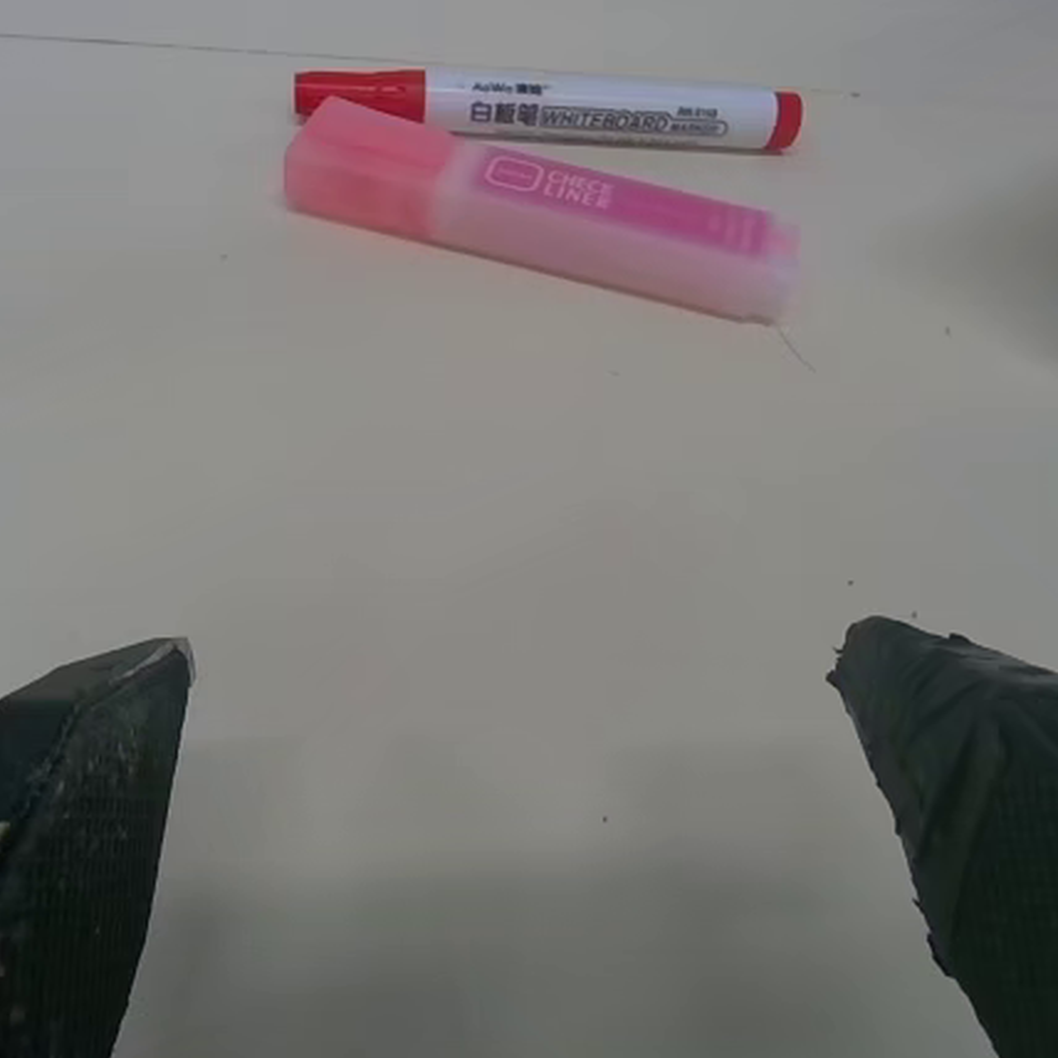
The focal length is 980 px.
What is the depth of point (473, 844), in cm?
12.6
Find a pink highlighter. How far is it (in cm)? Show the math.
Position in the image: (364, 166)
Opposite edges: (291, 147), (795, 273)
Size in pixels = sqrt((795 - 291)**2 + (273 - 147)**2) = 520 px
Actual size ~ 10.4 cm
Depth = focal length * actual size / size in pixels = 980 * 10.4 / 520 = 19.6 cm
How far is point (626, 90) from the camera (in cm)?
22.5
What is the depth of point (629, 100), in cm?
22.6
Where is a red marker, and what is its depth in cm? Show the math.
Position in the image: (530, 105)
Opposite edges: (294, 92), (800, 120)
Size in pixels = sqrt((800 - 294)**2 + (120 - 92)**2) = 507 px
Actual size ~ 11.8 cm
Depth = focal length * actual size / size in pixels = 980 * 11.8 / 507 = 22.8 cm
